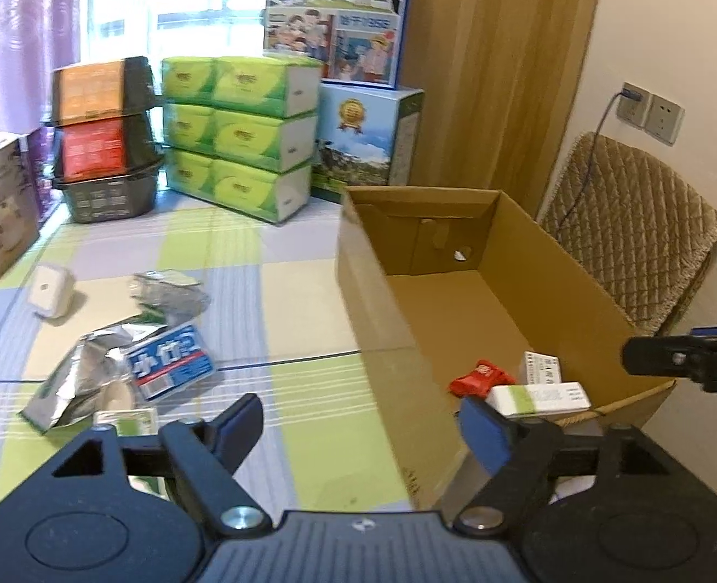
- the spot at 294,4 camera range: 51.6 centimetres
- direct distance the spot at 405,248–the spot at 332,22: 37.4 centimetres
- camera range to the spot at 332,22: 53.4 centimetres
- the spot at 591,13 vs the spot at 343,264 farther: the spot at 591,13
- the spot at 220,173 depth estimate: 60.5 centimetres
- the spot at 405,248 camera range: 52.1 centimetres
- straight-line distance the spot at 627,256 to the spot at 294,4: 77.0 centimetres
